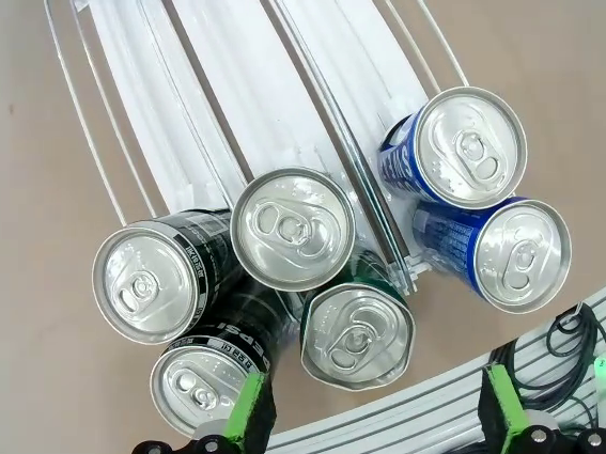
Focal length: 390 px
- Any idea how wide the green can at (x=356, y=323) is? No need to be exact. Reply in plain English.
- The true width of the green can at (x=356, y=323) is 53 millimetres.
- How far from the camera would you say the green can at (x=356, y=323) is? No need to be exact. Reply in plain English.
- Seen from the camera, the green can at (x=356, y=323) lies at a depth of 161 millimetres.
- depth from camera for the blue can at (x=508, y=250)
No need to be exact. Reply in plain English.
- The blue can at (x=508, y=250) lies at roughly 153 millimetres from the camera.
